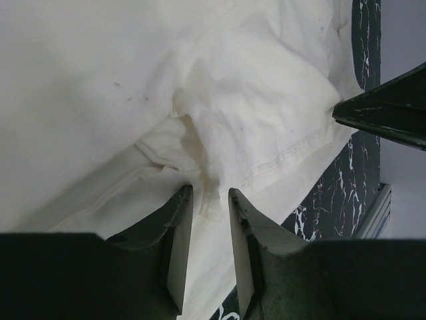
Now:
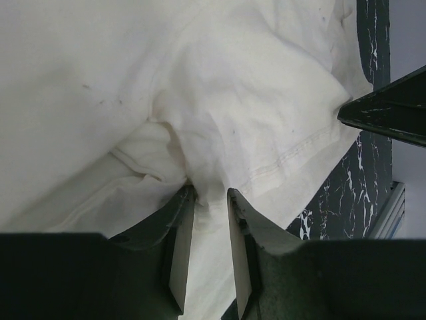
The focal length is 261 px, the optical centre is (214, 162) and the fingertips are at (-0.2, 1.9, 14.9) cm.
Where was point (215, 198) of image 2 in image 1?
[223, 190]
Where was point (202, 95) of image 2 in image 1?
[214, 94]
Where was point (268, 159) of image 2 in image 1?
[269, 156]
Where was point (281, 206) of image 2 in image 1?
[279, 200]
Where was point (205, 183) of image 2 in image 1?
[215, 175]
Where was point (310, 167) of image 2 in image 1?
[306, 166]
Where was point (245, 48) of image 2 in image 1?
[254, 54]
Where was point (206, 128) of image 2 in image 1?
[218, 124]
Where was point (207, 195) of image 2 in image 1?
[217, 186]
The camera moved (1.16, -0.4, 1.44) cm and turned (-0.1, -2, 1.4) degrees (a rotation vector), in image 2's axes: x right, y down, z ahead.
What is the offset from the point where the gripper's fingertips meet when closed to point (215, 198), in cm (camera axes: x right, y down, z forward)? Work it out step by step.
Same point in image 1: (223, 190)
Lens distortion: small
Without the rotation = (223, 190) rotated by (0.1, 2, -1.4) degrees = (233, 189)
Shift in x = 233 − 215 = 18 px
Pixels from centre = 233 − 214 = 19 px
Depth = (focal length × move right − pixels from centre × move ahead) / shift = (261 × 1.16 − 19 × 1.44) / 18 = (302.76 − 27.36) / 18 = 275.4 / 18 = 15.3 cm
Right of the camera = (x − centre x) × depth / focal length = (215 − 214) × 15.3 / 261 = 0.1 cm
Down from the camera = (y − centre y) × depth / focal length = (198 − 162) × 15.3 / 261 = 2.1 cm
From the fingertips = (right, down, depth) − fingertips = (0.1, 2.1, 15.3) − (-0.2, 1.9, 14.9) = (0.3, 0.2, 0.4) cm
Would the fingertips close on that exact spot? yes
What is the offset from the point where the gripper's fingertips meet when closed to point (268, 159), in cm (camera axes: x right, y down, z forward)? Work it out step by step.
Same point in image 1: (269, 156)
Lens distortion: small, but there's too little parallax to triangulate reliably
Estimated depth ≈ 19.5 cm
Right of the camera = (x − centre x) × depth / focal length = (268 − 214) × 19.5 / 261 = 4.0 cm
Down from the camera = (y − centre y) × depth / focal length = (159 − 162) × 19.5 / 261 = -0.2 cm
From the fingertips = (right, down, depth) − fingertips = (4.0, -0.2, 19.5) − (-0.2, 1.9, 14.9) = (4.2, -2.1, 4.6) cm
Would the fingertips close on that exact spot? no
